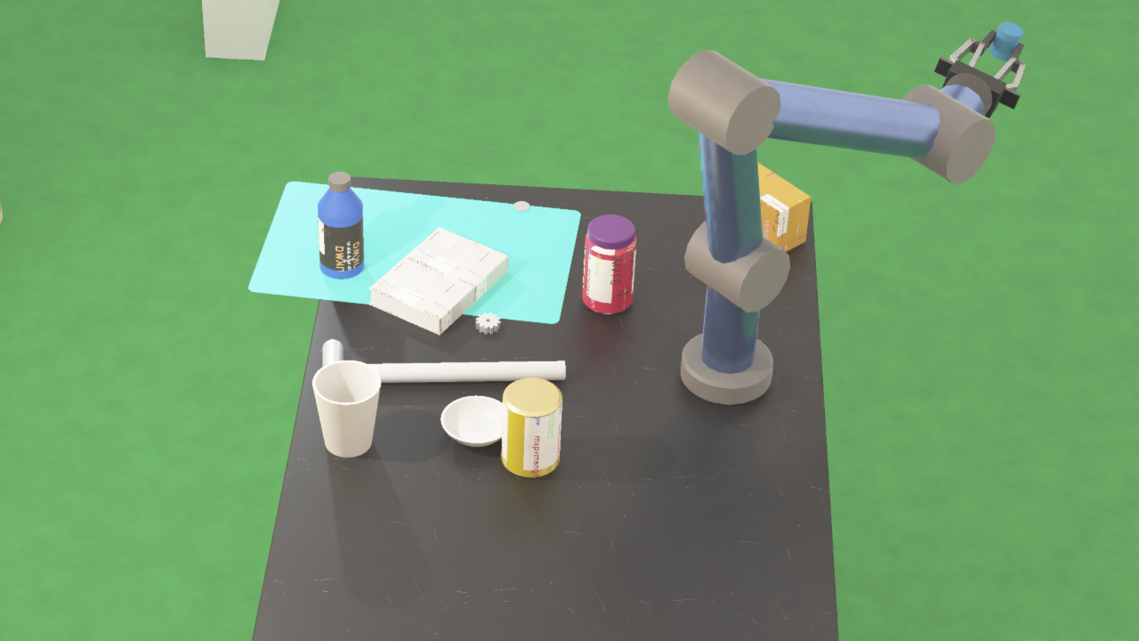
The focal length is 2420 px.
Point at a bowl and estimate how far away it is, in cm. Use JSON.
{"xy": [473, 420], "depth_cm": 314.0}
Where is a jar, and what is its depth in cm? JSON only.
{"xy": [609, 264], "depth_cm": 326.6}
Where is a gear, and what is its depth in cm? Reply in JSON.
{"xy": [488, 323], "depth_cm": 328.5}
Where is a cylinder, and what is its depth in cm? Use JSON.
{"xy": [1005, 40], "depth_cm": 327.0}
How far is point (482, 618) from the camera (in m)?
2.872
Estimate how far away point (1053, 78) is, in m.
5.218
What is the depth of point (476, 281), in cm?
332.7
